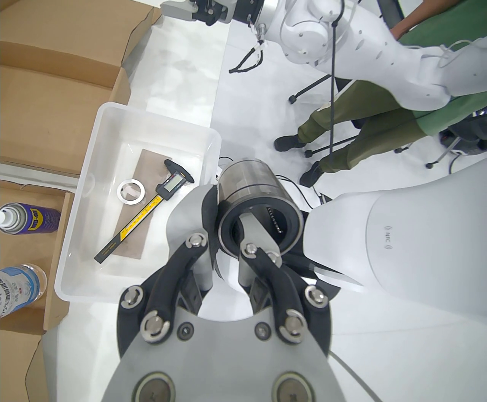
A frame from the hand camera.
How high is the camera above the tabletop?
The camera is at 0.395 m.

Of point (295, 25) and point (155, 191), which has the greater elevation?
It's point (295, 25).

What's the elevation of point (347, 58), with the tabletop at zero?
It's 0.205 m up.

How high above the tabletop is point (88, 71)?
Its height is 0.030 m.

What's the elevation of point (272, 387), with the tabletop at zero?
Its height is 0.349 m.

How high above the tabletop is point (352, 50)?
It's 0.219 m up.

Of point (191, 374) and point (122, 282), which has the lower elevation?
It's point (122, 282).

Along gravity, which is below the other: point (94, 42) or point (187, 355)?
Point (94, 42) is lower.

